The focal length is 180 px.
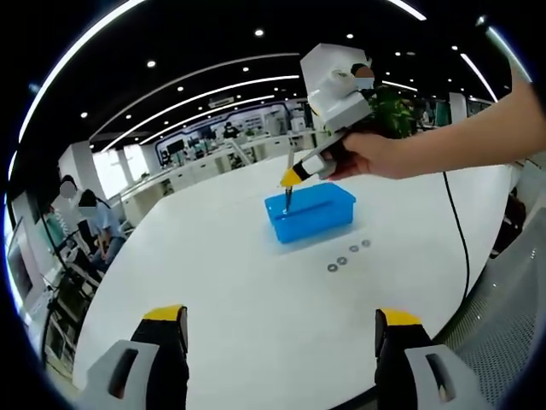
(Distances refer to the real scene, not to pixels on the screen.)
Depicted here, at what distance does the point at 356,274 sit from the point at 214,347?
0.223 m

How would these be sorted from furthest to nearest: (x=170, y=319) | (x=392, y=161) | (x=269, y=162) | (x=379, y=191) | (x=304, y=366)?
(x=269, y=162), (x=379, y=191), (x=392, y=161), (x=304, y=366), (x=170, y=319)

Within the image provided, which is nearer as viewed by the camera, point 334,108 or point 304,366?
point 304,366

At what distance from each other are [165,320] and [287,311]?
174 millimetres

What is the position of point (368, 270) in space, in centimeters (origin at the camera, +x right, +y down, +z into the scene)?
(12.8, 7.4, 24.2)

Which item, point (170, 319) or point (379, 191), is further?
point (379, 191)

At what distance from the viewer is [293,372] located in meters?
0.143

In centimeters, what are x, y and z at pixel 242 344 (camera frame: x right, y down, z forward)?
(-5.0, 15.4, 18.2)

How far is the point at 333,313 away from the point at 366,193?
35.4cm

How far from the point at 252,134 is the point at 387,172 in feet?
16.515

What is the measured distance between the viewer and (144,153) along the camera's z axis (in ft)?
14.600

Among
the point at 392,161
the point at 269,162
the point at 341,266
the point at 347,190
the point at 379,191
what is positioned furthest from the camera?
the point at 269,162

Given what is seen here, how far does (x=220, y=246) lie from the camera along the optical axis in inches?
14.97

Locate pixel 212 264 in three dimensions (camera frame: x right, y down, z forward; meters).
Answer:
(-0.139, 0.086, 0.332)

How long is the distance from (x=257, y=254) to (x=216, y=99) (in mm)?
5500

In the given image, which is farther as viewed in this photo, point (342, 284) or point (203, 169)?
point (203, 169)

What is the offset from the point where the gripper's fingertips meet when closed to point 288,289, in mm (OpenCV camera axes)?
(5, 42, 133)

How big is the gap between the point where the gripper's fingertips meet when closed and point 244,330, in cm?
13.2

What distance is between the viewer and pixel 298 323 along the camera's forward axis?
0.198 metres

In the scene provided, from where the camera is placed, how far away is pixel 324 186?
426mm

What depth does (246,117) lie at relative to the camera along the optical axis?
4.653 meters

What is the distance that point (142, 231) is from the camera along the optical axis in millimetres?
583

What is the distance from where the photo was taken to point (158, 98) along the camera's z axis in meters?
2.616

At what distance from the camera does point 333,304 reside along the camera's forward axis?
8.27 inches

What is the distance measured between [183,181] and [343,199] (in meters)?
2.576

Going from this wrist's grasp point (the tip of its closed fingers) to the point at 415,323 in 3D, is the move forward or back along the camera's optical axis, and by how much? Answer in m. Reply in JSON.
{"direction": "back", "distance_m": 0.049}

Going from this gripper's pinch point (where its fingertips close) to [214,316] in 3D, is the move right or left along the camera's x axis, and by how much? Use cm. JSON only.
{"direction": "left", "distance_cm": 10.5}
